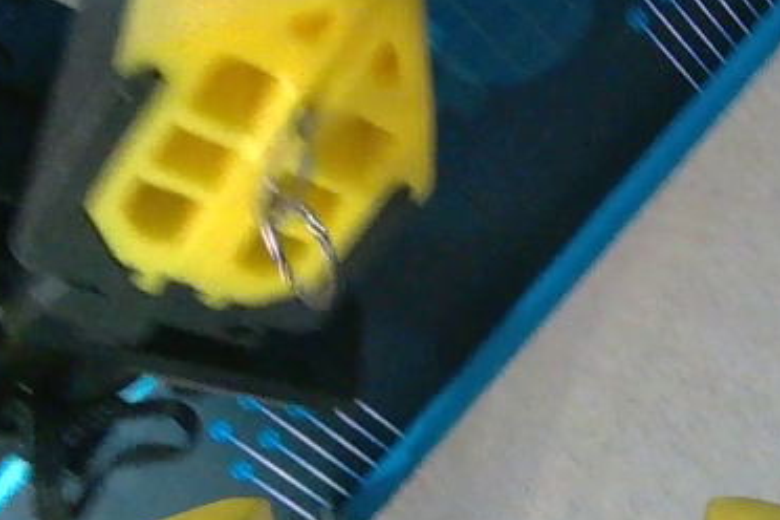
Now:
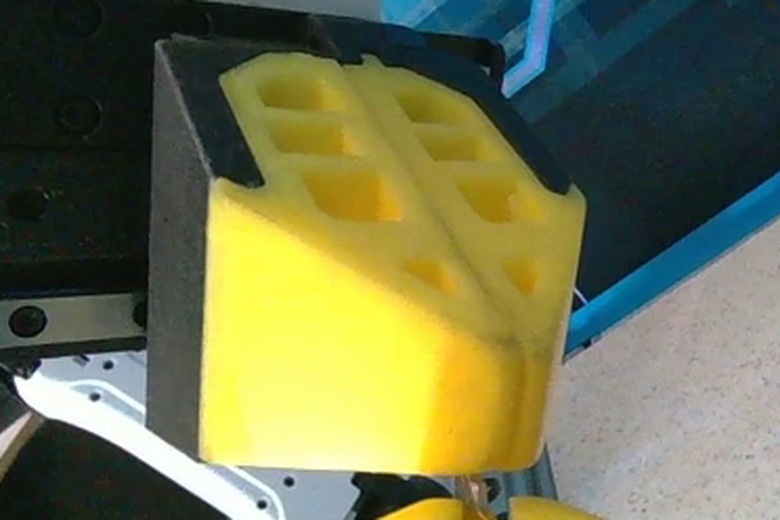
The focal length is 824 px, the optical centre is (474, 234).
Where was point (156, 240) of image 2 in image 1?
moved
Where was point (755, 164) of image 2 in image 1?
[530, 260]
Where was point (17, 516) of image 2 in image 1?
out of view
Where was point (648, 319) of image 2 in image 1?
[462, 434]
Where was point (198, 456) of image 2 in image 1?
moved
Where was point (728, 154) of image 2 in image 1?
[503, 256]
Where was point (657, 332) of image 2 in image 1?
[472, 444]
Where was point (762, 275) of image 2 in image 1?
[555, 361]
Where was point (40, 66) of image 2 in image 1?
moved
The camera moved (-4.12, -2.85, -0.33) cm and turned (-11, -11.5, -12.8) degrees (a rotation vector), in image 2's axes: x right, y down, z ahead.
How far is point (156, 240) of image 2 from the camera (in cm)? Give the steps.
Match in image 1: it moved, so can't triangulate
Estimated depth: about 11.3 cm
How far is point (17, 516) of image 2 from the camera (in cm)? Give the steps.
Match in image 1: out of view, so can't triangulate
Estimated depth: about 202.5 cm
